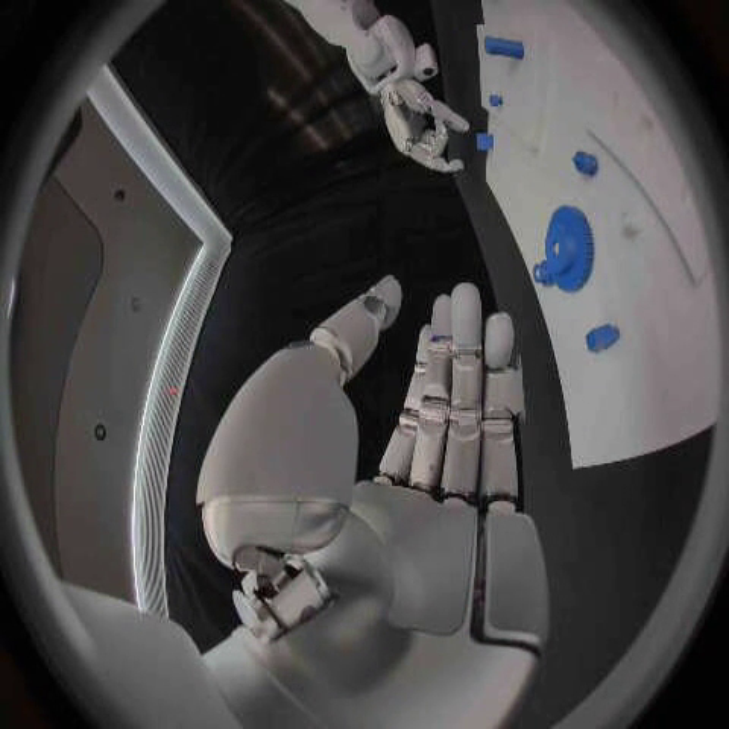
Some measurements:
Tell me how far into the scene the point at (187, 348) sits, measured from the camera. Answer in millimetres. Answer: 1134 mm
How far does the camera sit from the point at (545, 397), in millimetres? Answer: 205 mm
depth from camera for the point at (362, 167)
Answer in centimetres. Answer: 107.2 cm
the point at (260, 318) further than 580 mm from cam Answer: yes
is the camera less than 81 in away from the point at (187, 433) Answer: yes
